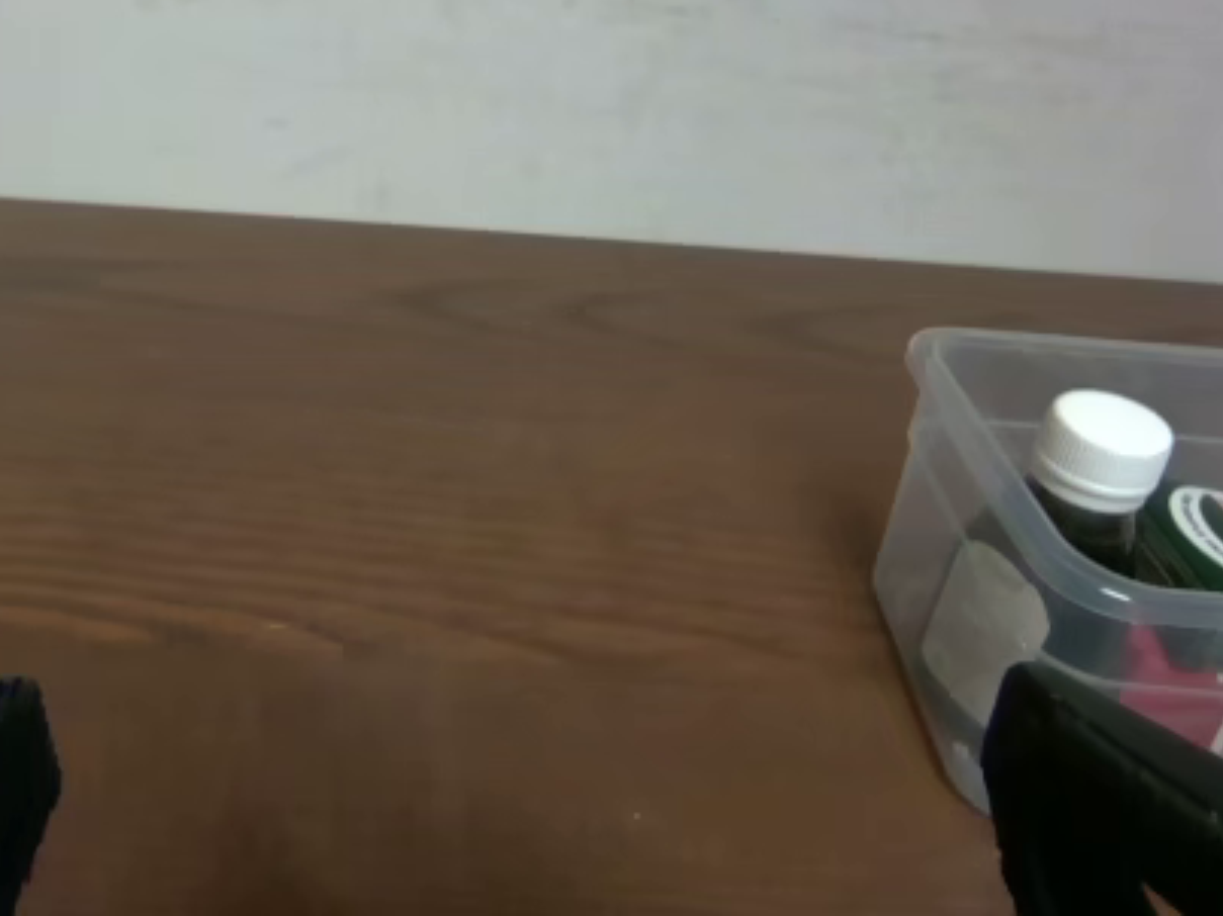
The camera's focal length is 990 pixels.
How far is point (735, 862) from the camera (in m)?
0.264
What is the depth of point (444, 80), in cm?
56.0
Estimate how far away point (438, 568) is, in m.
0.355
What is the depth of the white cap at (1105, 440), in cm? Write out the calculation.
Physical size ~ 3.1 cm
Edge pixels: (1083, 508), (1119, 399)
Size in the image = sqrt((1119 - 1083)**2 + (508 - 399)**2) = 115 px
Depth = focal length * physical size / size in the image = 990 * 3.1 / 115 = 26.7 cm
